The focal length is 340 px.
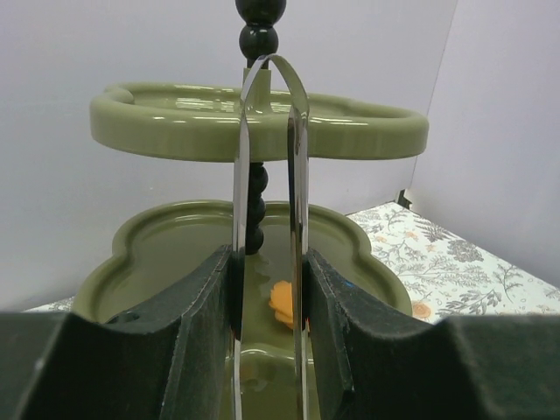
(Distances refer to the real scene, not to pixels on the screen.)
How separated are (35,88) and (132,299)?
0.24 metres

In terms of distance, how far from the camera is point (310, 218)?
0.34 metres

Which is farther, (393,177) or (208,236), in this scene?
(393,177)

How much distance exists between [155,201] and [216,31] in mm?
214

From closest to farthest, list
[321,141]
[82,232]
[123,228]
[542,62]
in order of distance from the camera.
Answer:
[321,141] → [123,228] → [82,232] → [542,62]

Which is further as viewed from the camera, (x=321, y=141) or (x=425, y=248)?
(x=425, y=248)

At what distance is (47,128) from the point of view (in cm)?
33.7

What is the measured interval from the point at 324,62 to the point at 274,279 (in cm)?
35.5

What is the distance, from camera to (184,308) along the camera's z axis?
79mm

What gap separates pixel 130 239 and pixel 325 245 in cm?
16.4

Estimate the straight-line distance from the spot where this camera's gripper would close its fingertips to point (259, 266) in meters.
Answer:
0.11

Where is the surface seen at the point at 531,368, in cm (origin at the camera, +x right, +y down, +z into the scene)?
(2.3, 1.4, 3.1)

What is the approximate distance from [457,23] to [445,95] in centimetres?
11.7

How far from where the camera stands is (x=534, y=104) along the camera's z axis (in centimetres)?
49.4

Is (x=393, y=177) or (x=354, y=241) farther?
(x=393, y=177)

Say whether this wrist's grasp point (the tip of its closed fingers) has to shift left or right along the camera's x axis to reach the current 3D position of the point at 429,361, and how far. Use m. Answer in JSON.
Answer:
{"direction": "right", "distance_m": 0.016}

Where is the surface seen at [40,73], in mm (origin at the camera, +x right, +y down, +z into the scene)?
(-217, -130, 316)

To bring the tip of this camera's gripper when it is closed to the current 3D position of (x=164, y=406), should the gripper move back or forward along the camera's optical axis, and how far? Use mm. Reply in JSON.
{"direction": "back", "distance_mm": 98}

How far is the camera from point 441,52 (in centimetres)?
60.0

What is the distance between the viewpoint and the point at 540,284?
47.2cm

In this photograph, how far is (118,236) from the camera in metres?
0.28

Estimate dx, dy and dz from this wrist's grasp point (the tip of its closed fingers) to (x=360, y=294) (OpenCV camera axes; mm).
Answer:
(25, 4, -56)

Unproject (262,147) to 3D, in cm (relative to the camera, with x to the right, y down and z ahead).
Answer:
(-0.4, -2.6, 13.4)

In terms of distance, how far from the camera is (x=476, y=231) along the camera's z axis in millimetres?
605

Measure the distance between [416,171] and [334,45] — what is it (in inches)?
13.77

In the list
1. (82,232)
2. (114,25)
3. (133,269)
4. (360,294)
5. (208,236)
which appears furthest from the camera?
(82,232)

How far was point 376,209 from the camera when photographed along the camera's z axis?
0.66 m
